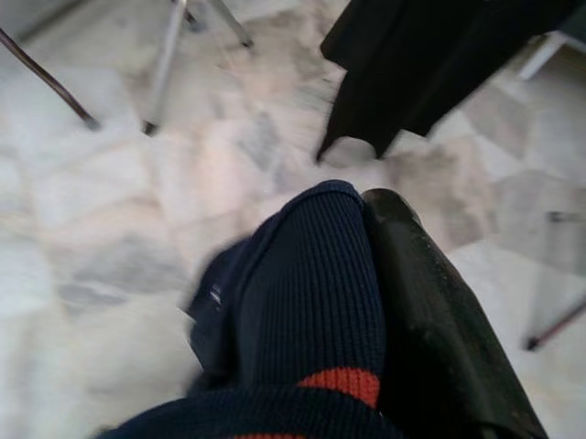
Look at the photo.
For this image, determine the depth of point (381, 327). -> 62 millimetres.
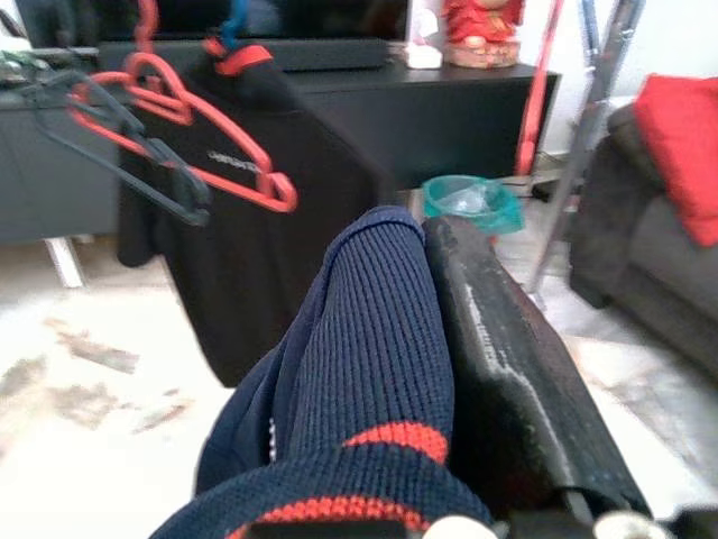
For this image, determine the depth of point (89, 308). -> 1189 millimetres.
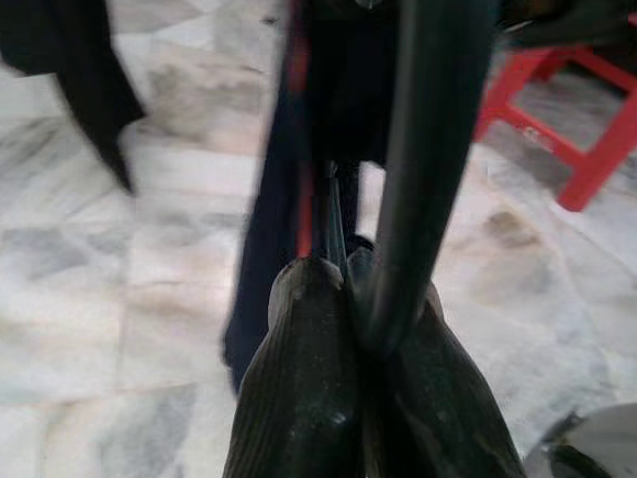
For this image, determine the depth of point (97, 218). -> 899 millimetres.
